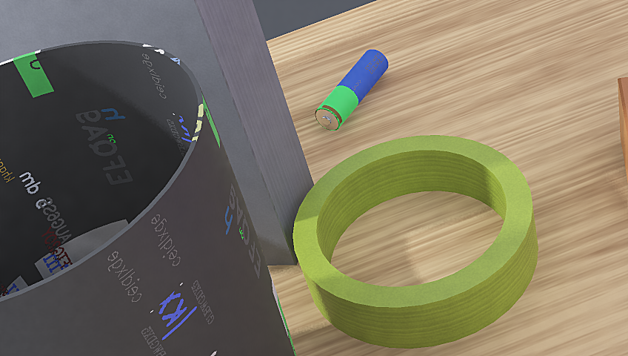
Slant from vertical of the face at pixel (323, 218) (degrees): 0 degrees
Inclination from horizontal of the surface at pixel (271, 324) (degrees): 88 degrees
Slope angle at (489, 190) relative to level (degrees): 90 degrees
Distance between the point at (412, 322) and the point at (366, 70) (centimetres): 16.8 centimetres
